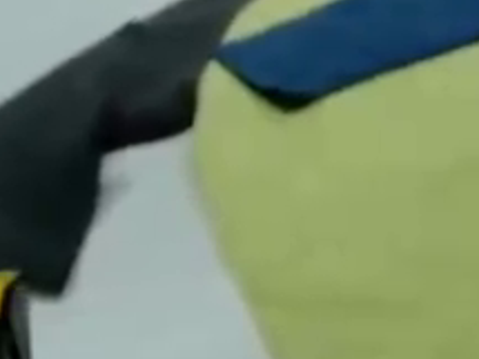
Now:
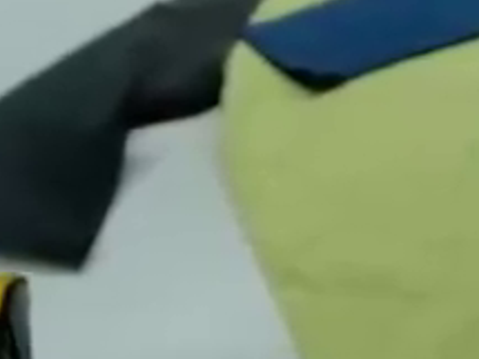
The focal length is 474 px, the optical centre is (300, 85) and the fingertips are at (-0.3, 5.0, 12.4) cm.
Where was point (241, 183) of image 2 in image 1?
[218, 204]
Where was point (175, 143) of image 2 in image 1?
[150, 165]
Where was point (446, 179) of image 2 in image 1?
[422, 194]
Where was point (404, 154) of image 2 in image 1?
[378, 171]
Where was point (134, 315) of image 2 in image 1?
[115, 339]
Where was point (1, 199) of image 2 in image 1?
out of view
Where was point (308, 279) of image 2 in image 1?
[289, 298]
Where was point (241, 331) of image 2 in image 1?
[223, 352]
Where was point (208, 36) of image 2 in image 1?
[181, 56]
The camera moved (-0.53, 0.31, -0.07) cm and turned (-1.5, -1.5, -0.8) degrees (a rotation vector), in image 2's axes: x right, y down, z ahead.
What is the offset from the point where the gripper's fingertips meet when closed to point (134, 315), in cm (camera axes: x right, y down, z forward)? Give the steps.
In image 1: (115, 339)
Lens distortion: too large to triangulate
Depth by eye ≈ 19.0 cm
Right of the camera ≈ -7.6 cm
Down from the camera ≈ 10.6 cm
Offset = (right, down, depth) - fingertips = (-7.6, 10.6, 19.0) - (-0.3, 5.0, 12.4) = (-7.3, 5.6, 6.6) cm
Between the fingers? no
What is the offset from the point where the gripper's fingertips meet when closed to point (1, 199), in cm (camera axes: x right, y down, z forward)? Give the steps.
In image 1: out of view, so can't triangulate
Depth by eye ≈ 22.9 cm
Right of the camera ≈ -17.3 cm
Down from the camera ≈ 6.6 cm
Offset = (right, down, depth) - fingertips = (-17.3, 6.6, 22.9) - (-0.3, 5.0, 12.4) = (-17.0, 1.6, 10.5) cm
Between the fingers? no
